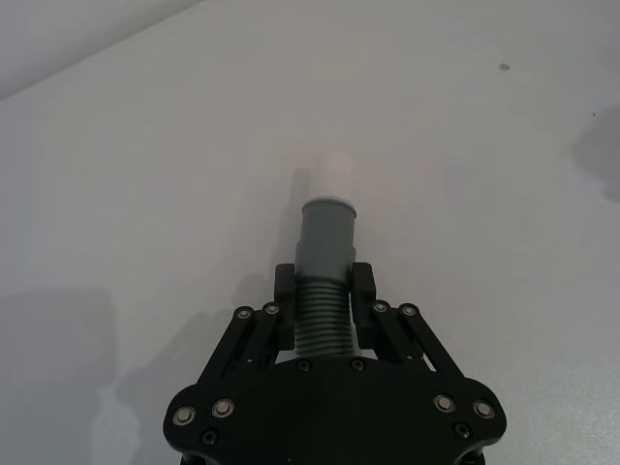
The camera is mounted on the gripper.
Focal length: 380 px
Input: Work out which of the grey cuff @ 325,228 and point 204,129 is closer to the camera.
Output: The grey cuff @ 325,228
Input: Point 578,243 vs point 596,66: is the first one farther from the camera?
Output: No
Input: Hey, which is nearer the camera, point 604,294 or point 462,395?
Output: Point 462,395
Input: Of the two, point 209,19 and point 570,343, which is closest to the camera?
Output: Point 570,343
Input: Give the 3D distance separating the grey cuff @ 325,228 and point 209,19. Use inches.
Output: ~6.8 inches
